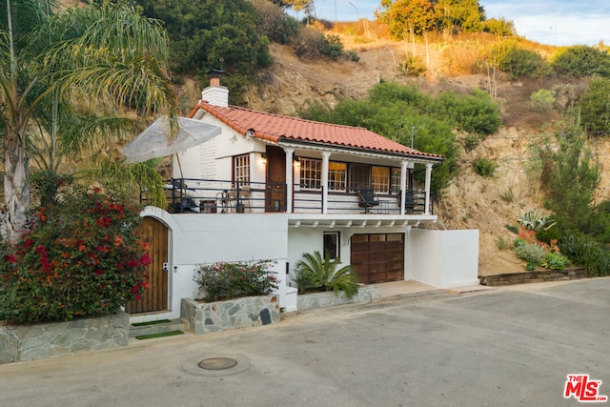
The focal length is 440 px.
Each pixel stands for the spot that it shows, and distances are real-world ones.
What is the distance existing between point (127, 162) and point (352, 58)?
3161 cm

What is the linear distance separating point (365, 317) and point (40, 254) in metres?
7.72

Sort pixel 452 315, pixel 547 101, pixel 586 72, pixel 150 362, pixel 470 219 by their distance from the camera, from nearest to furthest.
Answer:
pixel 150 362, pixel 452 315, pixel 470 219, pixel 547 101, pixel 586 72

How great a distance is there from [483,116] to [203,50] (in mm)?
17826

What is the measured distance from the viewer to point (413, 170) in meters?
18.2

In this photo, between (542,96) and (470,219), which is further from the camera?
(542,96)

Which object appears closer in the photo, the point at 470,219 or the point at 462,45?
the point at 470,219

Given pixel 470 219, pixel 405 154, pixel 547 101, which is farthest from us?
pixel 547 101

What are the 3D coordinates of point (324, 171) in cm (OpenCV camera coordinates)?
(62, -103, 1396)

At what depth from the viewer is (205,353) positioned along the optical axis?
836 cm

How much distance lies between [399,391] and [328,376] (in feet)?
3.88

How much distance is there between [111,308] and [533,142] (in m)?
29.0

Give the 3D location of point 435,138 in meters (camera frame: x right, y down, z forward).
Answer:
(5.91, -2.95, 19.92)

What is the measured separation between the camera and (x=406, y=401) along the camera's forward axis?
6.28 metres

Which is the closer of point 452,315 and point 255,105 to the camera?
point 452,315

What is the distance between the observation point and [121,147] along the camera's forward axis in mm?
19094

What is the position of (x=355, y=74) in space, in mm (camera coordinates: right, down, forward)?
(3970, -10210, 34781)

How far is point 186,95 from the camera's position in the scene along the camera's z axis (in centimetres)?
2231

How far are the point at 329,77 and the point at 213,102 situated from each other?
16.7m

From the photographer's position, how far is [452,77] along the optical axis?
39.8 m

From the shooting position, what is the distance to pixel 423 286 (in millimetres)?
16453

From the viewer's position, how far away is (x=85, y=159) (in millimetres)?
15953

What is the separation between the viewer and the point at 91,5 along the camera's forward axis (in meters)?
8.69
